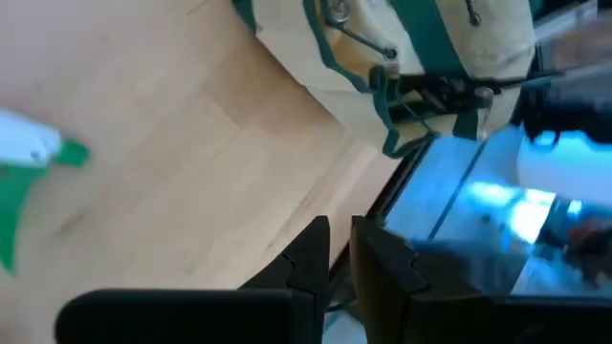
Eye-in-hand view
What distance is the white nozzle at (23, 143) from the camera at? Answer in a sentence. -> The camera is separated from the white nozzle at (23, 143) by 15.9 cm.
Give me the direct distance from the spot at pixel (341, 49) to the white nozzle at (23, 143). Answer in a sentence. -> The direct distance between the spot at pixel (341, 49) and the white nozzle at (23, 143) works out to 18.6 cm.
Estimate the distance from the camera to the spot at pixel (251, 272). Answer in a sentence. -> Seen from the camera, the spot at pixel (251, 272) lies at a depth of 28.5 cm.
For this image, determine the depth of the spot at pixel (268, 158). Answer in a sentence. -> The photo places the spot at pixel (268, 158) at a depth of 27.4 cm.
Please give distance of the spot at pixel (268, 158) from the spot at pixel (120, 51). Answer in a sentence. -> The real-world distance between the spot at pixel (268, 158) and the spot at pixel (120, 51) is approximately 13.2 cm.
Looking at this photo, what's the depth of the spot at pixel (316, 81)? Answer in a sentence. -> The spot at pixel (316, 81) is at a depth of 22.4 cm.
Roughly how far is the spot at pixel (215, 129) from the spot at pixel (251, 272) in the actual scene? Answer in a sentence. -> The spot at pixel (215, 129) and the spot at pixel (251, 272) sit about 13.5 cm from each other.
Can you tell how far the spot at pixel (120, 51) is from the camera? Answer in a sentence. -> In this image, the depth of the spot at pixel (120, 51) is roughly 19.1 cm.
